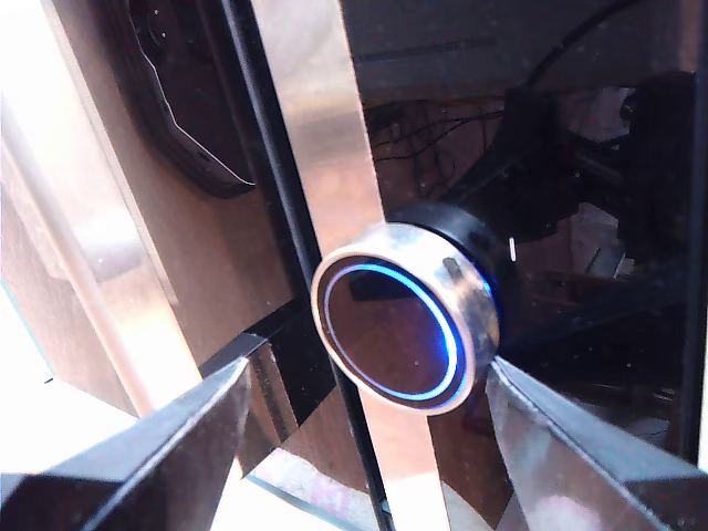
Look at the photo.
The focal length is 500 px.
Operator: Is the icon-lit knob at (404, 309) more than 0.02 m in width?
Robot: yes
